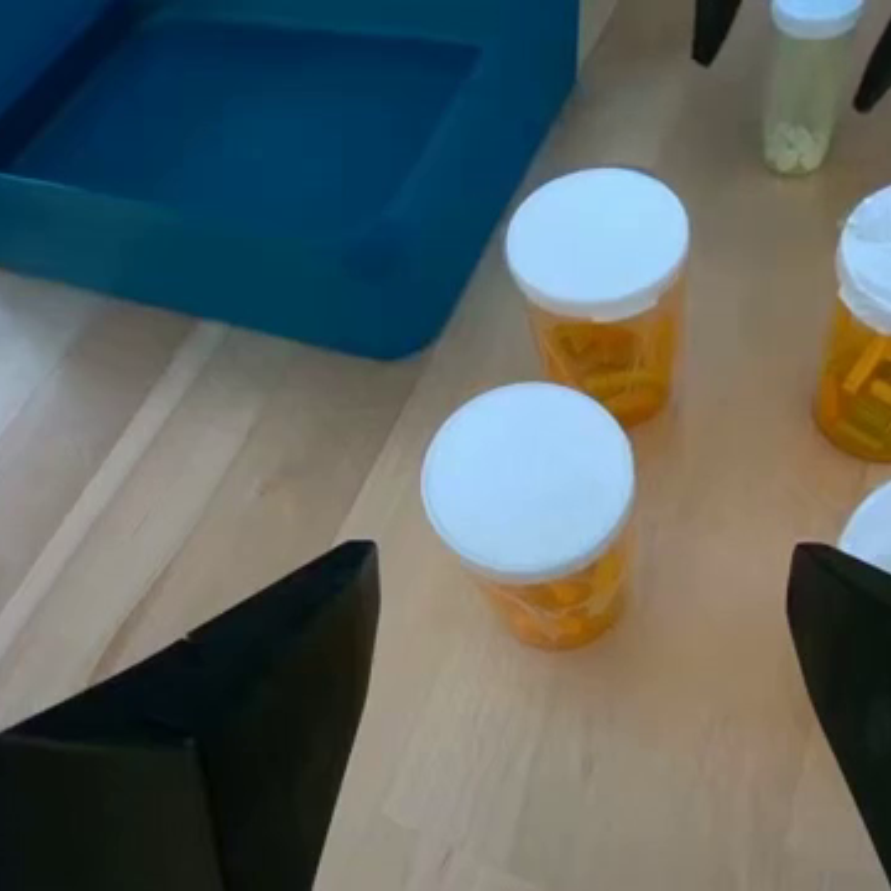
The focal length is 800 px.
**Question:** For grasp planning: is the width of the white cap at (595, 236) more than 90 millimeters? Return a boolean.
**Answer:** False

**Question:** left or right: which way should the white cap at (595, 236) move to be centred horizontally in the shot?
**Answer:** Left

